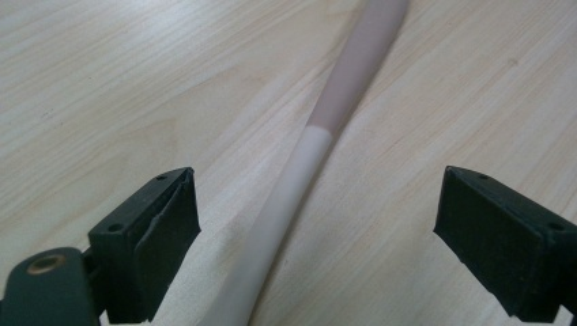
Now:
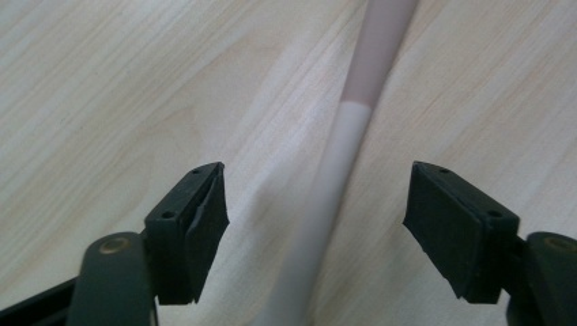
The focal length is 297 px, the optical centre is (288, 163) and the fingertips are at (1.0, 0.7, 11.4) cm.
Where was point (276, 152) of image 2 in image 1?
[247, 170]
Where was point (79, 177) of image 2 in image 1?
[47, 169]
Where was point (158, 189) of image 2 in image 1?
[124, 191]
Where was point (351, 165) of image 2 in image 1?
[310, 183]
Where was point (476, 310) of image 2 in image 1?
out of view
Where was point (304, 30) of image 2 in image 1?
[287, 69]
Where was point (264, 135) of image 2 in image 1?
[238, 153]
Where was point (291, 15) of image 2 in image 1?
[279, 56]
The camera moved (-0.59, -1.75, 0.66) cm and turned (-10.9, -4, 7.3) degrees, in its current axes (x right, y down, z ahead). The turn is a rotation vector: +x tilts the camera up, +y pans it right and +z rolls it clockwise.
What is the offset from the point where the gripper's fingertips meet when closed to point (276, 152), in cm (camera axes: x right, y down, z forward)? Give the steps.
Same point in image 1: (247, 170)
Lens distortion: small
Without the rotation = (247, 170) rotated by (10.9, 4, -7.3) degrees = (265, 117)
Parallax in y = 117 - 152 = -35 px
Pixels from centre = 117 - 163 = -46 px
Depth = (focal length * move down - pixels from centre * move ahead) / parallax = (297 * (-1.75) - (-46) * 0.66) / (-35) = (-519.75 - (-30.36)) / (-35) = -489.39 / (-35) = 14.0 cm
Right of the camera = (x - centre x) * depth / focal length = (276 - 288) * 14.0 / 297 = -0.6 cm
Down from the camera = (y - centre y) * depth / focal length = (152 - 163) * 14.0 / 297 = -0.5 cm
Offset = (right, down, depth) - fingertips = (-0.6, -0.5, 14.0) - (1.0, 0.7, 11.4) = (-1.6, -1.2, 2.6) cm
Would closing now pinch that exact spot? no
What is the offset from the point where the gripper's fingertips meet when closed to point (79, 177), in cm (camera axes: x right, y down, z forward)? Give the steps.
Same point in image 1: (47, 169)
Lens distortion: small
Without the rotation = (47, 169) rotated by (10.9, 4, -7.3) degrees = (78, 141)
Parallax in y = 141 - 177 = -36 px
Pixels from centre = 141 - 163 = -22 px
Depth = (focal length * move down - pixels from centre * move ahead) / parallax = (297 * (-1.75) - (-22) * 0.66) / (-36) = (-519.75 - (-14.52)) / (-36) = -505.23 / (-36) = 14.0 cm
Right of the camera ≈ -10.0 cm
Down from the camera ≈ 0.7 cm
Offset = (right, down, depth) - fingertips = (-10.0, 0.7, 14.0) - (1.0, 0.7, 11.4) = (-11.0, 0.0, 2.6) cm
Would closing now pinch that exact spot? no
